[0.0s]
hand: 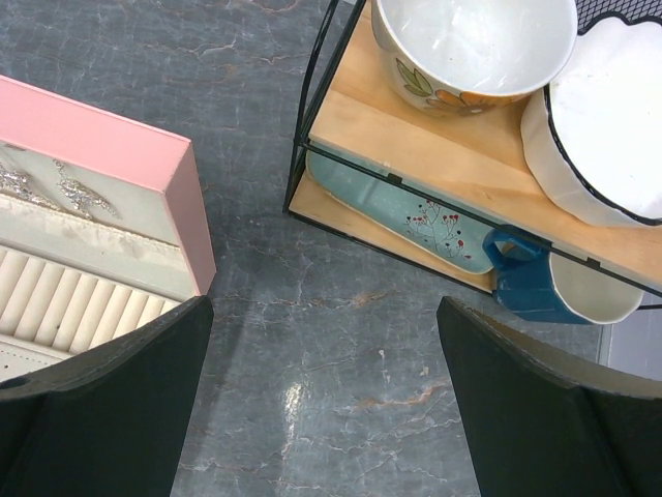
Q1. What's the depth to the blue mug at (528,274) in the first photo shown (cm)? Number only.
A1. 33.5

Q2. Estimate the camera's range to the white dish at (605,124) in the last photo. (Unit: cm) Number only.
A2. 27.9

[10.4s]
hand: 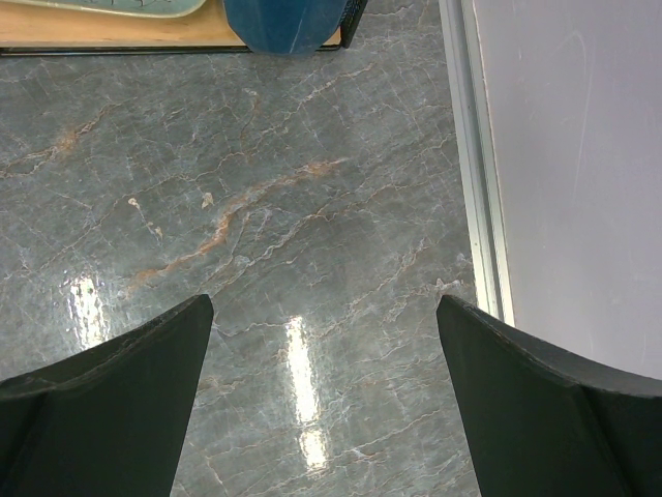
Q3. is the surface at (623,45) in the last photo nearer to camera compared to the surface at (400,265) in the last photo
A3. Yep.

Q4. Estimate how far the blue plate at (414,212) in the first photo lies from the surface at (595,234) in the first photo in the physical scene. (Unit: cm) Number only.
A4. 16.9

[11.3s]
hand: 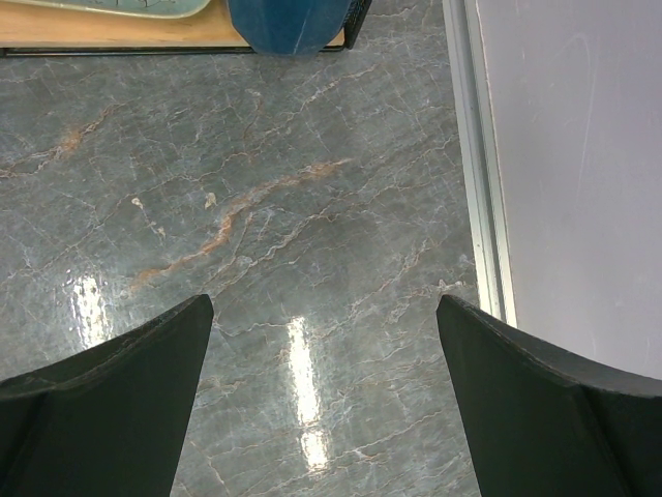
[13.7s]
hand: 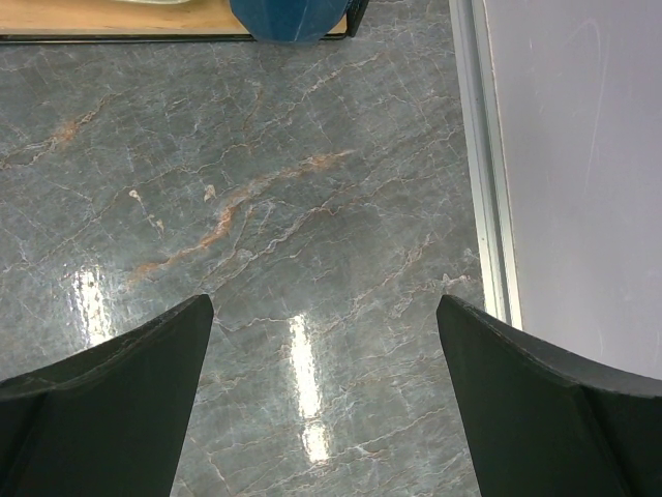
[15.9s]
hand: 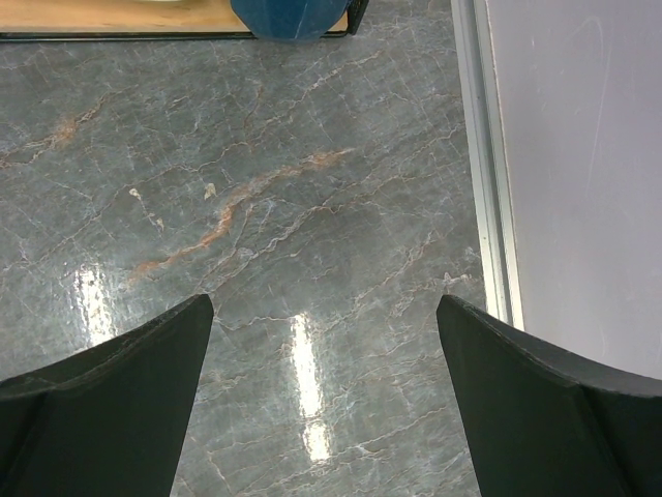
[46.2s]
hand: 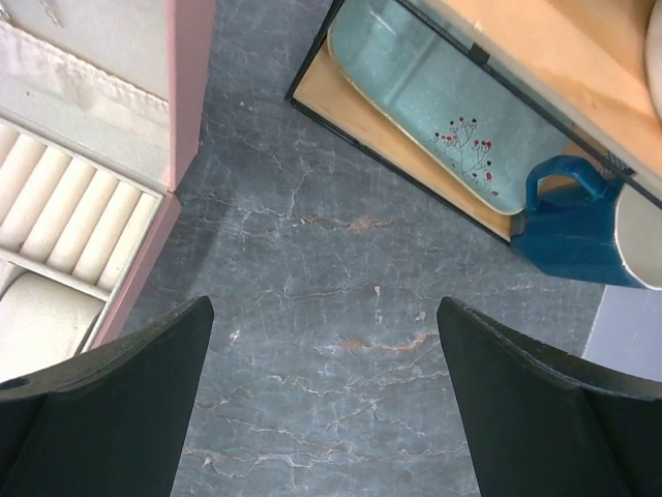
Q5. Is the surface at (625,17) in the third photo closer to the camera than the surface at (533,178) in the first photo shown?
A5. Yep.

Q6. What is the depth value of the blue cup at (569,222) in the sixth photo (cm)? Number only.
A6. 28.7

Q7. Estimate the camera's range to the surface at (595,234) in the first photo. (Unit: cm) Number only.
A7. 27.1

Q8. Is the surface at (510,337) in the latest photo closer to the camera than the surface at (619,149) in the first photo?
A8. Yep.

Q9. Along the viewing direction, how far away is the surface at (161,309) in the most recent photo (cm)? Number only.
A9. 29.5

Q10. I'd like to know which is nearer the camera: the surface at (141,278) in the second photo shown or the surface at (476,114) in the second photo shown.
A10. surface at (141,278) in the second photo shown

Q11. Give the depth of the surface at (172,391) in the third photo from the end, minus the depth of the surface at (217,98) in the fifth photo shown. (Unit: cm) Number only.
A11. -15.2

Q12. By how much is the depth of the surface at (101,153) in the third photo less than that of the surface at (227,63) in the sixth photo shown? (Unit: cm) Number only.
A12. 4.6

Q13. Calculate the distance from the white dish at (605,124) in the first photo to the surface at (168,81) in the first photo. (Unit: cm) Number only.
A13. 40.2

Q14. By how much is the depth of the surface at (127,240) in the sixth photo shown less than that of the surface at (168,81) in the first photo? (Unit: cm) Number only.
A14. 19.7

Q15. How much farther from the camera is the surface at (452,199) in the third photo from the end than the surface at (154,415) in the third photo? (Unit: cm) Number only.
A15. 19.0

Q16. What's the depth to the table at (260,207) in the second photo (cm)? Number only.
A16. 27.9

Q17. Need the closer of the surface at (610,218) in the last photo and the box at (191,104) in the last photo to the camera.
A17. box at (191,104) in the last photo

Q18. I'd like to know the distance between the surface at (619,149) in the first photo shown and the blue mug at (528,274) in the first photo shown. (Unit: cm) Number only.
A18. 11.3

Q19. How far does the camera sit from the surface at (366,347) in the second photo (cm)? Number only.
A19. 29.4

